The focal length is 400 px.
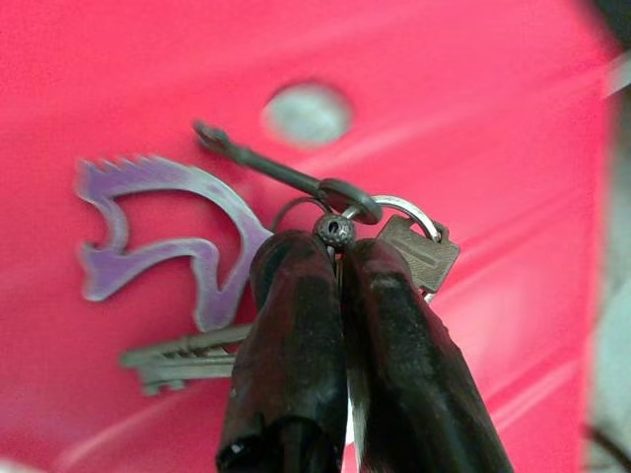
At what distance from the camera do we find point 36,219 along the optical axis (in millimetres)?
104

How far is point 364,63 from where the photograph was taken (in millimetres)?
144

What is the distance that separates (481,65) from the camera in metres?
0.157

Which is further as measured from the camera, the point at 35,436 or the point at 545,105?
the point at 545,105

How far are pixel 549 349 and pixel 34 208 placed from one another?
0.548 feet

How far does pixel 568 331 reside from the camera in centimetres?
14.2

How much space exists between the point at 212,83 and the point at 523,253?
12.2 centimetres

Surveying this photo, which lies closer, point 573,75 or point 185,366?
point 185,366

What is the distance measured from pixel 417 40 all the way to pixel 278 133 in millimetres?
69

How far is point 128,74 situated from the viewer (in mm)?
117

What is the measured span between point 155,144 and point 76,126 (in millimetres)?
21

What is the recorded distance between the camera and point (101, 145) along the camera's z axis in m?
0.111

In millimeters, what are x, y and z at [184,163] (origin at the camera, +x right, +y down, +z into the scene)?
(-37, -18, 116)

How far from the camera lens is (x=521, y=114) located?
0.156m

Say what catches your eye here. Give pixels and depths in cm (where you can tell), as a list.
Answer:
- purple horse-shaped charm (168, 232): 11.2 cm
- ring (394, 209)

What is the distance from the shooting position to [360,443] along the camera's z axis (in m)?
0.062

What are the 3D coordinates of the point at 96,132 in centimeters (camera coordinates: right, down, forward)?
(-6.0, -2.6, 11.2)

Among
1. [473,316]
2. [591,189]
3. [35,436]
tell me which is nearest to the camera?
[35,436]
